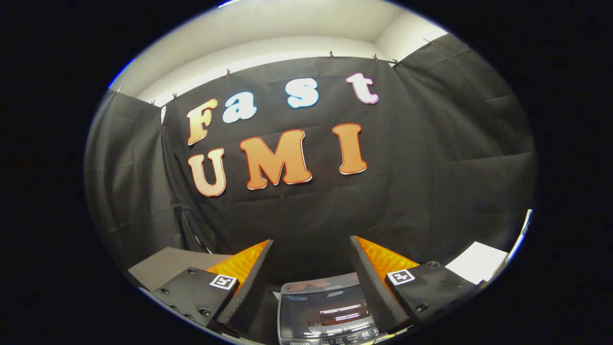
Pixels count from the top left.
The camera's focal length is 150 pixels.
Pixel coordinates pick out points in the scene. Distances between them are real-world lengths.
- measured distance the spot at (312, 251) to the spot at (210, 234): 75.2cm
- camera depth of the spot at (223, 91): 81.6cm
- range to the spot at (210, 234): 87.6cm
- distance camera to the spot at (383, 192): 88.6cm
- real distance the spot at (419, 200) to the spot at (361, 220): 48.1cm
- depth reading for the spot at (259, 176): 83.8cm
